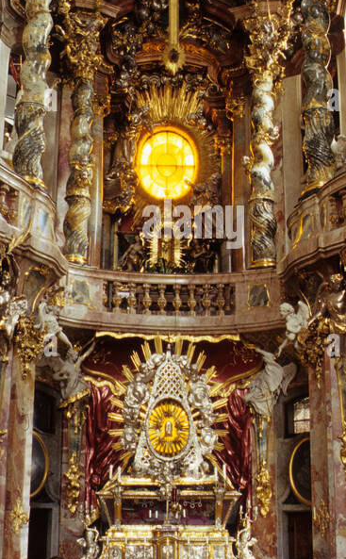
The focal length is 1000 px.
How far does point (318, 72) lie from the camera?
19.1 metres

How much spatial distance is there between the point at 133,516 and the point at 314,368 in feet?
16.7

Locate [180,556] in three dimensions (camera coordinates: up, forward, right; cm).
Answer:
(-487, 1770, 14)

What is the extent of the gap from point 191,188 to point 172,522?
8489mm

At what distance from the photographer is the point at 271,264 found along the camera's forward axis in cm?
2041

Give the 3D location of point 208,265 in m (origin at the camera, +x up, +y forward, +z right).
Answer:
(0.33, 23.25, 0.83)

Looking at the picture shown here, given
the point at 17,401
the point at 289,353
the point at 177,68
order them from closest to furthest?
the point at 17,401 → the point at 289,353 → the point at 177,68

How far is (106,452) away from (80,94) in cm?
777

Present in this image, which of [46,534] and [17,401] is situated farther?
[46,534]

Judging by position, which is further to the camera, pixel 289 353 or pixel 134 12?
pixel 134 12

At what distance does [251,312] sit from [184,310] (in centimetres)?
148

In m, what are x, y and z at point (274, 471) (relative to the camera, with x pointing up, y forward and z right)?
(-3.90, 20.38, 2.07)

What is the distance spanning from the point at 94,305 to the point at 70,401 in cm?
200

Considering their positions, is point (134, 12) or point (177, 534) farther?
point (134, 12)

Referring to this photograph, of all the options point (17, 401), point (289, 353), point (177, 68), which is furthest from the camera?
point (177, 68)

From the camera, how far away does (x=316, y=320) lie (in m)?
17.0

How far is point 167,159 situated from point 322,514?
1078 centimetres

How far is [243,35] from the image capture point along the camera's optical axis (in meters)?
23.9

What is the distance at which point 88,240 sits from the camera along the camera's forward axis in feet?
70.6

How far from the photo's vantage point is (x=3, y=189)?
16810 millimetres

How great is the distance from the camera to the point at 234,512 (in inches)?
805

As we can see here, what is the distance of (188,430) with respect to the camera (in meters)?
20.2

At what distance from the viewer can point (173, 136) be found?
24.4 meters
